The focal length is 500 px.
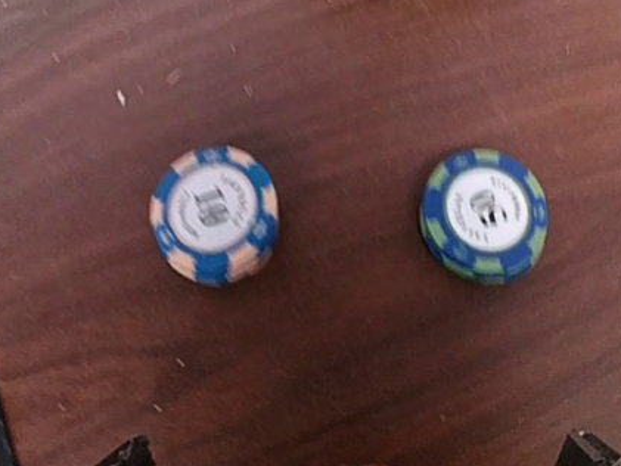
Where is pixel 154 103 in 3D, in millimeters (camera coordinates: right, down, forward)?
(-62, -50, 186)

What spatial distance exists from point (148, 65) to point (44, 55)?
0.059 m

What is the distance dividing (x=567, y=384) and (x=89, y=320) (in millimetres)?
158

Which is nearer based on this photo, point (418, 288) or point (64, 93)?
point (418, 288)

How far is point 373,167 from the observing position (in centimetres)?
16.8

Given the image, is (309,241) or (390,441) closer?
(390,441)

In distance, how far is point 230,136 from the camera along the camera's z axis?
0.177m

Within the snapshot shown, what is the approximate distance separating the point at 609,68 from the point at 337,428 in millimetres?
175

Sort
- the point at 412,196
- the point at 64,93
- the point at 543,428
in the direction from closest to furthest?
the point at 543,428 < the point at 412,196 < the point at 64,93

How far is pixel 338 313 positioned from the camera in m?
0.153

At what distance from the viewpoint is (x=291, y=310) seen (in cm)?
15.5

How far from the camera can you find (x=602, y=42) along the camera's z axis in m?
0.179

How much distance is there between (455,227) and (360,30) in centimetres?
9.4

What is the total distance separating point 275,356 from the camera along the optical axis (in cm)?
15.1

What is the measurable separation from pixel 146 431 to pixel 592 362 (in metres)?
0.144

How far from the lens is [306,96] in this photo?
0.180 meters

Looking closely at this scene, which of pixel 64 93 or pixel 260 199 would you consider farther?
pixel 64 93

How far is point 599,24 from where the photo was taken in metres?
0.182

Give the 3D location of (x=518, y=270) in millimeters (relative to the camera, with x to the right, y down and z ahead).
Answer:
(62, 12, 140)

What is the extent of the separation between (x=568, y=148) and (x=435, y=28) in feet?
0.235

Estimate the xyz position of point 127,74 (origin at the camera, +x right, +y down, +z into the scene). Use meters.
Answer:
(-0.077, -0.065, 0.192)

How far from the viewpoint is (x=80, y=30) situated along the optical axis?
0.204 m

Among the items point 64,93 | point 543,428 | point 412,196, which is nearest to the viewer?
point 543,428
